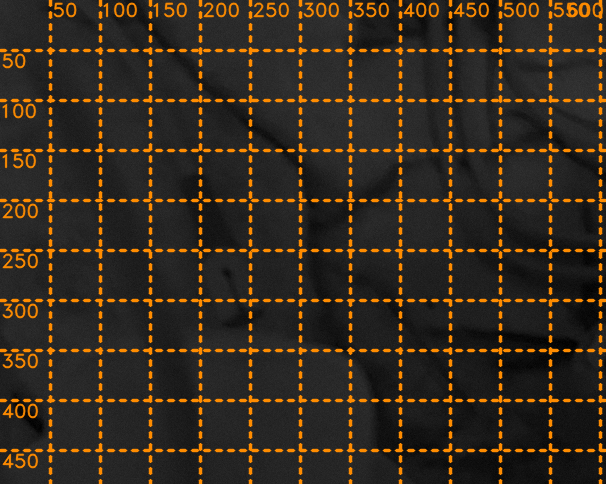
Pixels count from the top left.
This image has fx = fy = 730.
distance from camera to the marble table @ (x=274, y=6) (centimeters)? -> Approximately 15.6 centimeters
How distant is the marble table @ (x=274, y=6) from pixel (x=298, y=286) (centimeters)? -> Approximately 6.2 centimeters
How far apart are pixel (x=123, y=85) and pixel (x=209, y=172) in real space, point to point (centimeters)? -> Approximately 2.7 centimeters
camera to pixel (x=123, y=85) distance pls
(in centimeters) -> Approximately 15.1 centimeters
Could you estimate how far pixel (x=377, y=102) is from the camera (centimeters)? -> Approximately 15.6 centimeters
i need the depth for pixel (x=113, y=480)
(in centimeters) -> Approximately 6.5 centimeters
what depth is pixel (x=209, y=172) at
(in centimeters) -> Approximately 15.2 centimeters
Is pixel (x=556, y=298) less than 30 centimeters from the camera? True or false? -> True
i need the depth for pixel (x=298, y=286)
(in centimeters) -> Approximately 15.2 centimeters
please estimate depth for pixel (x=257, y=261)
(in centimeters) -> Approximately 15.2 centimeters
